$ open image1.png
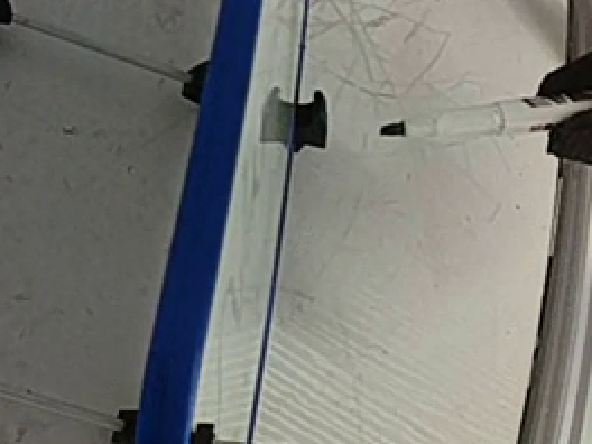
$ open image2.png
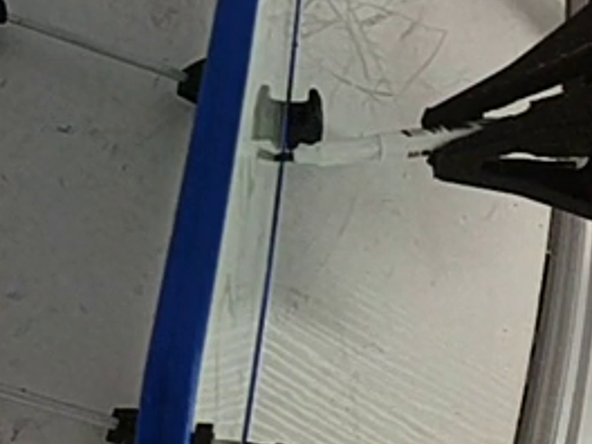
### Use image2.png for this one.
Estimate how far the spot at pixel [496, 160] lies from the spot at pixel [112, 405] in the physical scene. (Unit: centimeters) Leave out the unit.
16.5

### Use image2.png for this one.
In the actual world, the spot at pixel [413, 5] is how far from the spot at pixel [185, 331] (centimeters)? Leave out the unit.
43.0

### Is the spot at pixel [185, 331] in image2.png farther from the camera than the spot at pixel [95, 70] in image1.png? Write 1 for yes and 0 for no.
0

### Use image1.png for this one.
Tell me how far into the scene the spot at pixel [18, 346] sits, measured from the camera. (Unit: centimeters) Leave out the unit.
26.5

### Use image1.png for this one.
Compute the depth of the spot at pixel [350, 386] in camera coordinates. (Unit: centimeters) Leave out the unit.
34.4

